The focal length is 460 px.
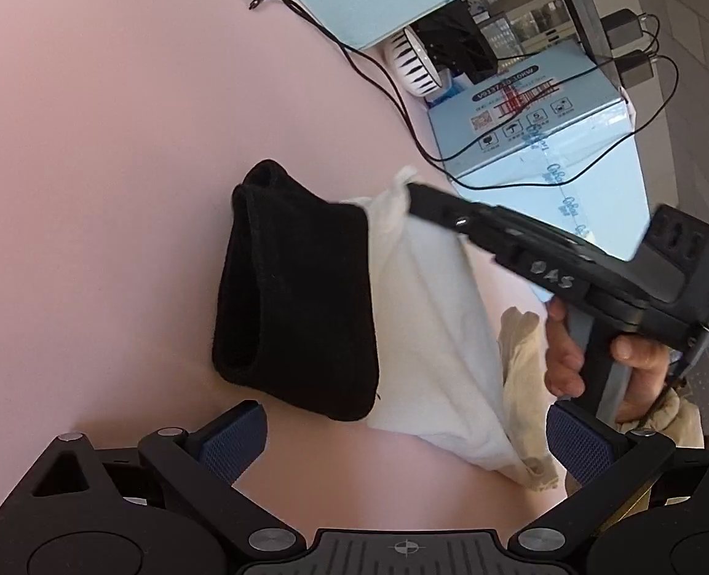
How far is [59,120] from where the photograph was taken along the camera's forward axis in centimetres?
13.9

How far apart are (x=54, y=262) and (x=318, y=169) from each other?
20.7cm

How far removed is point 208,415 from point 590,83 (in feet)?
2.084

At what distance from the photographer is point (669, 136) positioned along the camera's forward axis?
4.099m

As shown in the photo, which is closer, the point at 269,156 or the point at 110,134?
the point at 110,134

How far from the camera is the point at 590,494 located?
0.218ft

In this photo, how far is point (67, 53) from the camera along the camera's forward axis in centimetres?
14.8

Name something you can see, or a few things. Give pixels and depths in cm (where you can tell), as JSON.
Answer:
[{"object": "pink table", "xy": [70, 178], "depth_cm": 13.8}, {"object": "folded black garment", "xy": [297, 295]}, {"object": "white garment", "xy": [439, 325]}]

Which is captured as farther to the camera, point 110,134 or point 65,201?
point 110,134

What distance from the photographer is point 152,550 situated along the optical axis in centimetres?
5.6

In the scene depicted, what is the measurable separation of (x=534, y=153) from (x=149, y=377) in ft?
1.931

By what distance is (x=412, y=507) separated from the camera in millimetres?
228

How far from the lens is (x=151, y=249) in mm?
161

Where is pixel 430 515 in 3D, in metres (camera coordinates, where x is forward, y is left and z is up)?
(0.239, -0.041, -0.131)

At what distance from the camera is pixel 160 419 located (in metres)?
0.136

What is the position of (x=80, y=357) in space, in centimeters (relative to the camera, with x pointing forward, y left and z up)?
(12.0, 8.3, -2.0)

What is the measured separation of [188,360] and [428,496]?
167 mm

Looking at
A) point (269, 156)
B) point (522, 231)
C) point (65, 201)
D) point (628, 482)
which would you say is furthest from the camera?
point (269, 156)
